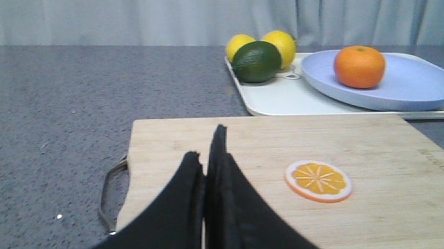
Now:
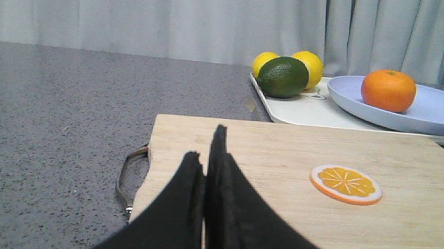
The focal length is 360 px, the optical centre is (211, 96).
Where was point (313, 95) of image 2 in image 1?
[288, 75]
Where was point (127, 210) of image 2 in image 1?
[112, 234]
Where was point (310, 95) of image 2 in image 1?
[285, 76]
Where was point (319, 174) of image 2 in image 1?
[292, 173]
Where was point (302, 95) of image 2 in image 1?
[277, 76]
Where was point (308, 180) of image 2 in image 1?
[283, 180]
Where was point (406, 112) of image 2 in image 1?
[378, 86]
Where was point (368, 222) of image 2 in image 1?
[339, 220]
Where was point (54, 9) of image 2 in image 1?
[17, 6]
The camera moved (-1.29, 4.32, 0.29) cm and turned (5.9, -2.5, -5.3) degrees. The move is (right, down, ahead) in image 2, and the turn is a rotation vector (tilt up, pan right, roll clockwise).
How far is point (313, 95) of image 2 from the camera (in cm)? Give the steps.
Match in image 1: (288, 75)
Lens distortion: small
Corrected for the turn = (288, 75) rotated by (-5.9, 2.5, 5.3) degrees = (305, 120)
Parallax in y = 120 − 95 = 25 px
Pixels from centre = 120 − 96 = 24 px
Depth = (focal length × move down − pixels from centre × move ahead) ÷ parallax = (360 × 4.32 − 24 × 0.29) ÷ 25 = (1555.2 − 6.96) ÷ 25 = 1548.24 ÷ 25 = 61.9 cm
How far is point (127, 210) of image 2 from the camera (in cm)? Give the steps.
Match in image 1: (112, 234)
Lens distortion: small
Corrected for the turn = (112, 234) rotated by (-5.9, 2.5, 5.3) degrees = (110, 267)
Parallax in y = 267 − 210 = 57 px
Pixels from centre = 267 − 96 = 171 px
Depth = (focal length × move down − pixels from centre × move ahead) ÷ parallax = (360 × 4.32 − 171 × 0.29) ÷ 57 = (1555.2 − 49.59) ÷ 57 = 1505.61 ÷ 57 = 26.4 cm
